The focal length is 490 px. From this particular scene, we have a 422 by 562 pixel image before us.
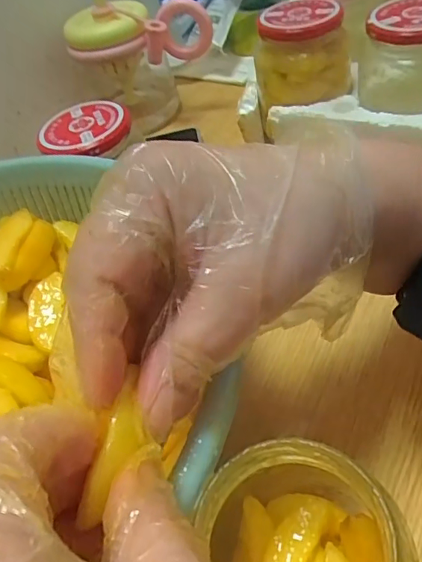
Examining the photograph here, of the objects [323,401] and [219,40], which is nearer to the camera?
[323,401]

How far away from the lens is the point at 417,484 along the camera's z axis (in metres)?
0.266

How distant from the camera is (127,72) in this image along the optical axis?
1.862ft

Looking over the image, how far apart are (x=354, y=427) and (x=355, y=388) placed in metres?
0.027

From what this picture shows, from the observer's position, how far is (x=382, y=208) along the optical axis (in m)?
0.186

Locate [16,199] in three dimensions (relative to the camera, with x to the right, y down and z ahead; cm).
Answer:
(-14.1, -5.9, 35.5)

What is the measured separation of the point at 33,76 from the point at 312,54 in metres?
0.362

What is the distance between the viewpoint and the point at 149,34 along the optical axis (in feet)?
1.678

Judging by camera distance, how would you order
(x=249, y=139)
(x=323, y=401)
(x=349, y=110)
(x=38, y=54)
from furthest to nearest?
(x=38, y=54) > (x=249, y=139) > (x=349, y=110) > (x=323, y=401)

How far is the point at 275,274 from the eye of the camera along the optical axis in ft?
0.516

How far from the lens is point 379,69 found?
36.7 cm

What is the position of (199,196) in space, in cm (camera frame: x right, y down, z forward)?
(-0.3, -2.7, 15.3)

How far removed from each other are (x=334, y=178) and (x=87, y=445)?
12.0 centimetres

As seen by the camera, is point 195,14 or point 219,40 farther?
point 219,40

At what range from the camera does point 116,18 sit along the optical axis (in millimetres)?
529

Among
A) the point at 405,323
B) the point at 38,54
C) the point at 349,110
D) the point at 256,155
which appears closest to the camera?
the point at 256,155

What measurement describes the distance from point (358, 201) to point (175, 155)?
0.072 meters

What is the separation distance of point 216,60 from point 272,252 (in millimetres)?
578

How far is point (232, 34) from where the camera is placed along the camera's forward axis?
2.236ft

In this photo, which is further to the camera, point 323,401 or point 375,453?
point 323,401

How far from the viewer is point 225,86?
635 mm

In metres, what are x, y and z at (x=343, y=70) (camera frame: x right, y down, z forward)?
(0.114, -0.180, 0.408)

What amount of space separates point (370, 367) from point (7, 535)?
0.271m
